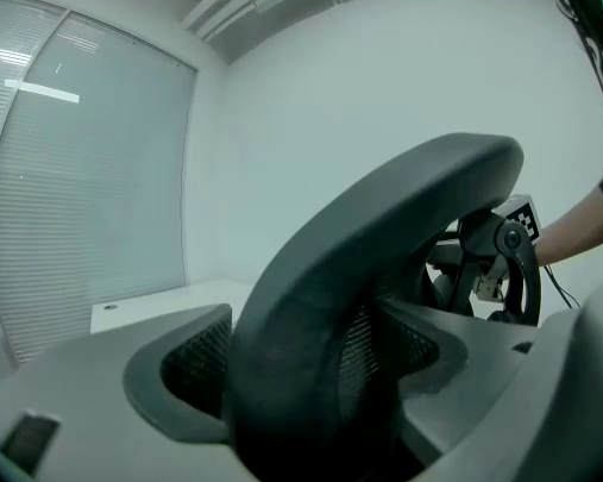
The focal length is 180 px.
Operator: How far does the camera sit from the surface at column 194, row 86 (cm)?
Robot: 91.4 cm.
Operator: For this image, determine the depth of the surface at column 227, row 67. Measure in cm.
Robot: 110.6 cm.
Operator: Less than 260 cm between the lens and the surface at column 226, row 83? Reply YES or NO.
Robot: YES.
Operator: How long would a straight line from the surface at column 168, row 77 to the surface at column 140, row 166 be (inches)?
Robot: 26.0 in.
